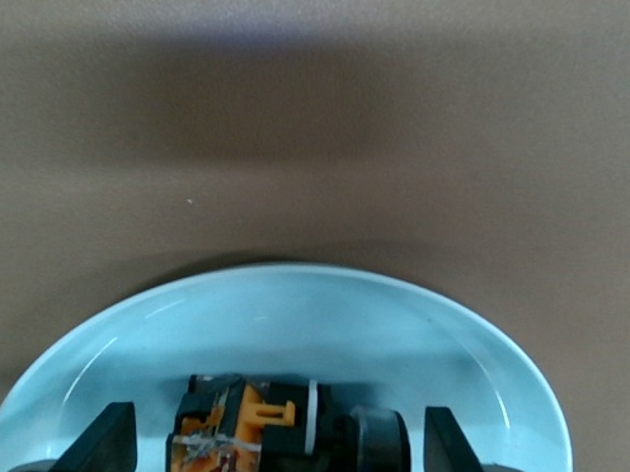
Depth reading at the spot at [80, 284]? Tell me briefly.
About 5.5 inches from the camera.
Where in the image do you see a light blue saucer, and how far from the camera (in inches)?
[290, 327], 5.9 inches
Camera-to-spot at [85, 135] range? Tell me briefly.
Close to 4.9 inches.
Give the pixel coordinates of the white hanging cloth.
I don't see the white hanging cloth anywhere in the frame.
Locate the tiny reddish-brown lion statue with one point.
I'd need a view that shows the tiny reddish-brown lion statue, and this one doesn't.
